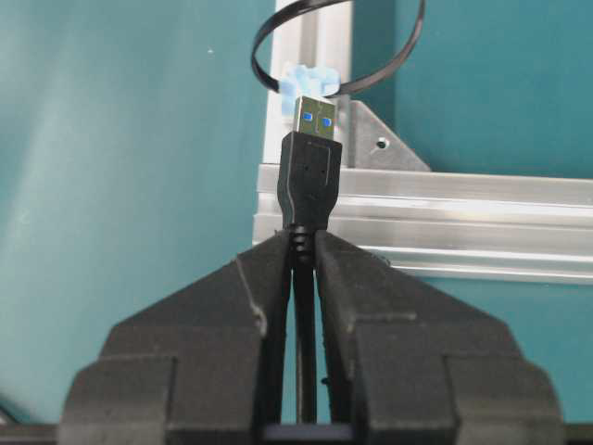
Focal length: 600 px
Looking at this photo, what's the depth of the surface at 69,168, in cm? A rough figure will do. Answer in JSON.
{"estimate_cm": 24}
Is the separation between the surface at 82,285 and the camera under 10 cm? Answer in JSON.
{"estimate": false}
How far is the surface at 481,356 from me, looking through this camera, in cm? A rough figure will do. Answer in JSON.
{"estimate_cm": 7}
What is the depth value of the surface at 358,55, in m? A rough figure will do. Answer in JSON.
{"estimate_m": 0.26}
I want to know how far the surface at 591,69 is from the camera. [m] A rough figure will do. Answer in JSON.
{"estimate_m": 0.25}
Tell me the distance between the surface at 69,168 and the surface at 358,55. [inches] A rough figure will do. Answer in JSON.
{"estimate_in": 5}
